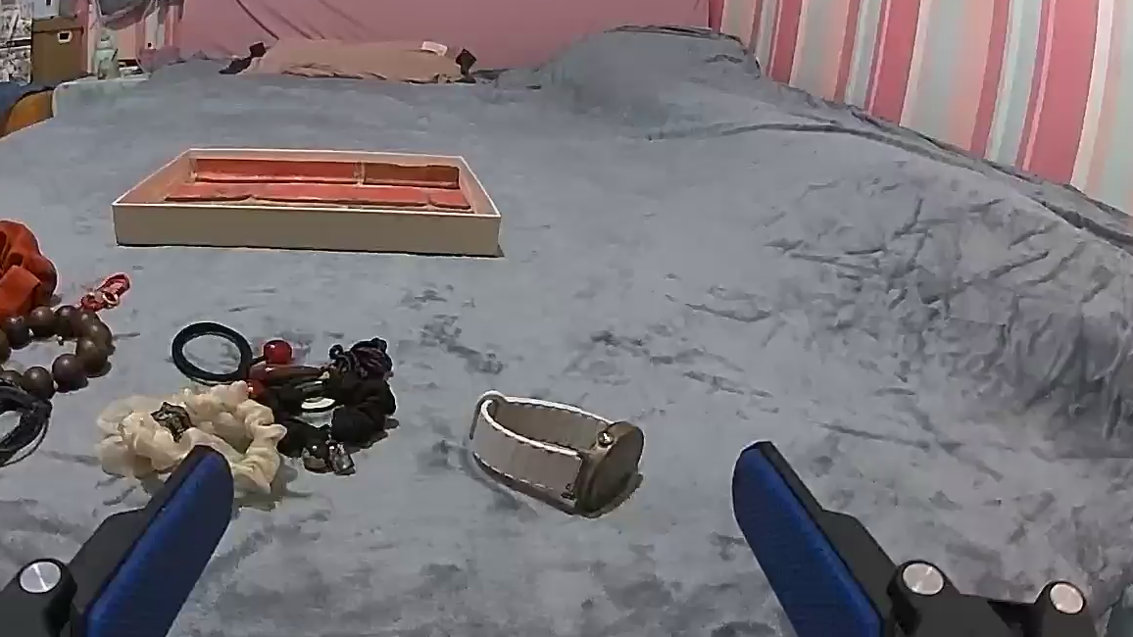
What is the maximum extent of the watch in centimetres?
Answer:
8.0 centimetres
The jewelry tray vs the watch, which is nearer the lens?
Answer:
the watch
